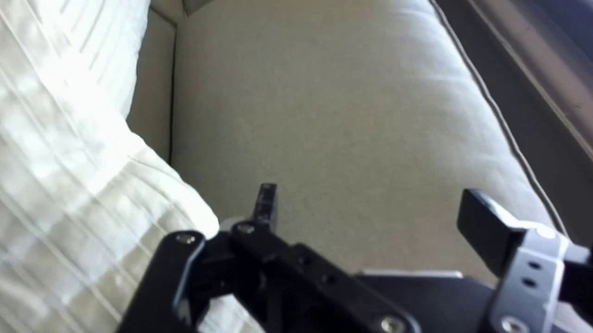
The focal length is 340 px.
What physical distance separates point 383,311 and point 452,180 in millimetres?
296

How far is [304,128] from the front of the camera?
1.277 ft

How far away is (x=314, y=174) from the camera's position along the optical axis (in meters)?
0.358

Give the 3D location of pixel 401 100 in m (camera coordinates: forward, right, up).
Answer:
(0.393, 0.119, 0.077)

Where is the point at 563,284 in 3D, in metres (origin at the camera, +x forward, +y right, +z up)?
(0.112, 0.087, -0.038)

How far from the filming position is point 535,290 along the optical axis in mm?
81

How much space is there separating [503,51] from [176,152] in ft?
2.345

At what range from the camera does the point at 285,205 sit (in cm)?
35.2

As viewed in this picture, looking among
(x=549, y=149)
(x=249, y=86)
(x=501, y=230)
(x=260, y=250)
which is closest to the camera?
(x=260, y=250)

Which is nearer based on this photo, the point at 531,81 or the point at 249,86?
the point at 249,86

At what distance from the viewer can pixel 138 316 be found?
0.256ft

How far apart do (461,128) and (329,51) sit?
19.3cm

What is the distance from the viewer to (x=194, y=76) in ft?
1.735

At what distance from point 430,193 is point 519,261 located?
245 millimetres

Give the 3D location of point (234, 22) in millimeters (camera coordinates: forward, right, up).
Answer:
(551, -105, 235)

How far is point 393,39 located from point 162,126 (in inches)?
13.76

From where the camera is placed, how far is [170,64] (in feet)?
1.954

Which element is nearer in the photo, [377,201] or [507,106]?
[377,201]

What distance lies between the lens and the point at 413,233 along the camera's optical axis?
31.1 centimetres

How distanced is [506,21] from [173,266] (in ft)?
2.914

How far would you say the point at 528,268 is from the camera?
0.090 meters

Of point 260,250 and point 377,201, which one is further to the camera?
point 377,201

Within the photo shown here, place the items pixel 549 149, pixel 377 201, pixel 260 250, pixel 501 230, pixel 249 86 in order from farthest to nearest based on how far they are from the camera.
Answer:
pixel 549 149
pixel 249 86
pixel 377 201
pixel 501 230
pixel 260 250
